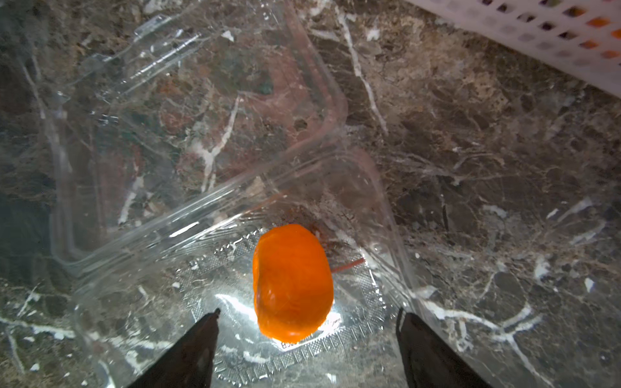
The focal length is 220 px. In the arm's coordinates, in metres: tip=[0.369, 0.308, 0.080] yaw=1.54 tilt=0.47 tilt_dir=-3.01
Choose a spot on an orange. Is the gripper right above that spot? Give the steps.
Orange: at (292, 276)
Going straight down, the gripper lands at: (311, 308)
Error right in the picture ≈ -0.009 m
Error up in the picture ≈ 0.015 m
Picture right, in the arm's axes = (cos(yaw), sin(yaw)) = (cos(1.54), sin(1.54)) = (0.031, 1.000)
Picture up, in the arm's axes = (-sin(yaw), cos(yaw)) = (-1.000, 0.031)
Move = error right * picture right + error up * picture up = -0.009 * (0.031, 1.000) + 0.015 * (-1.000, 0.031) = (-0.015, -0.009) m
Target = tip + move = (0.369, 0.308) + (-0.015, -0.009) = (0.354, 0.299) m
Length of the move = sqrt((-0.015)^2 + (-0.009)^2) = 0.017 m
Lined up (within 0.02 m)? 0.017 < 0.02, so yes
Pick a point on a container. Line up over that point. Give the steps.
Container: at (218, 92)
Going straight down, the gripper lands at: (311, 308)
Error right in the picture ≈ -0.070 m
Error up in the picture ≈ 0.123 m
Picture right, in the arm's axes = (cos(yaw), sin(yaw)) = (cos(1.54), sin(1.54)) = (0.031, 1.000)
Picture up, in the arm's axes = (-sin(yaw), cos(yaw)) = (-1.000, 0.031)
Move = error right * picture right + error up * picture up = -0.070 * (0.031, 1.000) + 0.123 * (-1.000, 0.031) = (-0.125, -0.066) m
Target = tip + move = (0.369, 0.308) + (-0.125, -0.066) = (0.244, 0.242) m
Length of the move = sqrt((-0.125)^2 + (-0.066)^2) = 0.141 m
Lined up before moving (within 0.02 m)? 0.141 >= 0.02, so no
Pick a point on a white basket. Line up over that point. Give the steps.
White basket: at (566, 27)
Going straight down, the gripper lands at: (311, 308)
Error right in the picture ≈ 0.119 m
Error up in the picture ≈ 0.127 m
Picture right, in the arm's axes = (cos(yaw), sin(yaw)) = (cos(1.54), sin(1.54)) = (0.031, 1.000)
Picture up, in the arm's axes = (-sin(yaw), cos(yaw)) = (-1.000, 0.031)
Move = error right * picture right + error up * picture up = 0.119 * (0.031, 1.000) + 0.127 * (-1.000, 0.031) = (-0.123, 0.123) m
Target = tip + move = (0.369, 0.308) + (-0.123, 0.123) = (0.246, 0.431) m
Length of the move = sqrt((-0.123)^2 + 0.123^2) = 0.174 m
Lined up before moving (within 0.02 m)? 0.174 >= 0.02, so no
